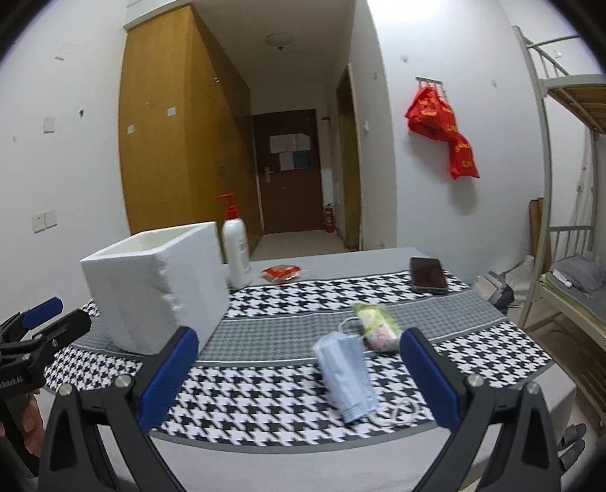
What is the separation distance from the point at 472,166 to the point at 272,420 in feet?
5.358

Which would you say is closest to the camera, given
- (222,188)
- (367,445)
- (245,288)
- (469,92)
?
(367,445)

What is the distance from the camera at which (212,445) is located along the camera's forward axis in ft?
0.533

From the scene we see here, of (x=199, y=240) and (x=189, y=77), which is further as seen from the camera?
(x=189, y=77)

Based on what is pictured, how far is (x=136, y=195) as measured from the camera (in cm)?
141.3

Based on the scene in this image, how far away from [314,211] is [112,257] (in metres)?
3.871

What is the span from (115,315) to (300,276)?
38.3 cm

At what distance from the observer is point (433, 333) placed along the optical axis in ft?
0.984

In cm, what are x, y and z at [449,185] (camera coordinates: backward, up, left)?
(-132.3, 40.0, -94.2)

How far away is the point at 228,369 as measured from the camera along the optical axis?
273mm

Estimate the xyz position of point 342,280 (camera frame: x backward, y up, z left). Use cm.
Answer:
(-50.3, -7.2, -8.3)

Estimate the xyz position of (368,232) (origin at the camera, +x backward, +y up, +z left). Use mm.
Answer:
(-2046, 119, -569)

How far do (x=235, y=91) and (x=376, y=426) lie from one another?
328.7 centimetres

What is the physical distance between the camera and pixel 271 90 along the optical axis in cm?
343.7

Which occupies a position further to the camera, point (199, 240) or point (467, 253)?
point (467, 253)

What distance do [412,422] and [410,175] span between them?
1393mm

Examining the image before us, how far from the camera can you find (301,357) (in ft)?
0.962

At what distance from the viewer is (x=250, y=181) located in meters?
3.391

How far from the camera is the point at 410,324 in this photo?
0.331m

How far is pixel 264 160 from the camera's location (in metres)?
3.776

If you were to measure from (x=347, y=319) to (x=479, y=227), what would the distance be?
160.0 cm

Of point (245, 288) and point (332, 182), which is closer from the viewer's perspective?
point (245, 288)

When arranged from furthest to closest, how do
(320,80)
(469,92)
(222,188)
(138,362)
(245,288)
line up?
(320,80) > (222,188) > (469,92) > (245,288) > (138,362)
